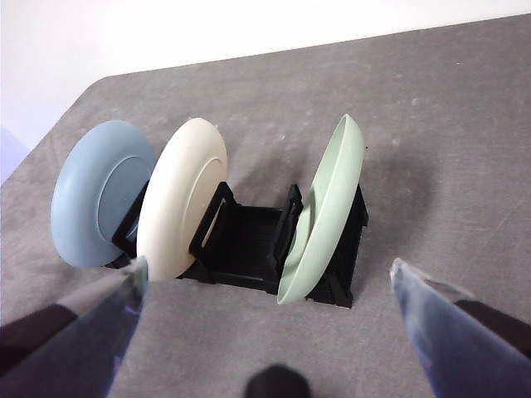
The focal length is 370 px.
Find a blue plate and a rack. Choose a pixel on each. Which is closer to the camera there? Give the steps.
Blue plate: at (99, 195), depth: about 42.6 cm
Rack: at (250, 241), depth: about 49.9 cm
Compare the depths: 42.6 < 49.9
Closer to the camera: blue plate
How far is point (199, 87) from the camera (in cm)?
81.6
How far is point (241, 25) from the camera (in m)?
0.78
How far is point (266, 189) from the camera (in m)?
0.56
